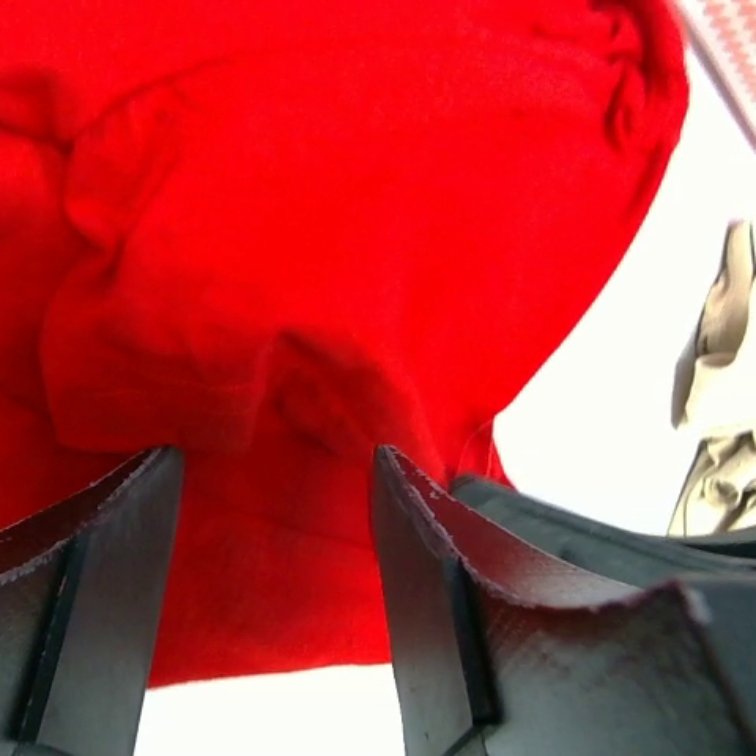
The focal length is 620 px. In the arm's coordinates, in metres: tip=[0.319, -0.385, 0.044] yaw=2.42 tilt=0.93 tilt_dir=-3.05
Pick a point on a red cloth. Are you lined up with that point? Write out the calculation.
Red cloth: at (273, 240)
Where the gripper would land, going straight down: (246, 442)
Error right in the picture ≈ 0.007 m
Error up in the picture ≈ 0.050 m
Picture right, in the arm's axes = (cos(yaw), sin(yaw)) = (cos(2.42), sin(2.42)) = (-0.751, 0.661)
Picture up, in the arm's axes = (-sin(yaw), cos(yaw)) = (-0.661, -0.751)
Move = error right × picture right + error up × picture up = 0.007 × (-0.751, 0.661) + 0.050 × (-0.661, -0.751) = (-0.038, -0.033) m
New position = tip + move = (0.319, -0.385) + (-0.038, -0.033) = (0.281, -0.418) m
Distance to move = √((-0.038)² + (-0.033)²) = 0.050 m
Lined up (within 0.02 m)? 0.050 ≥ 0.02, so no
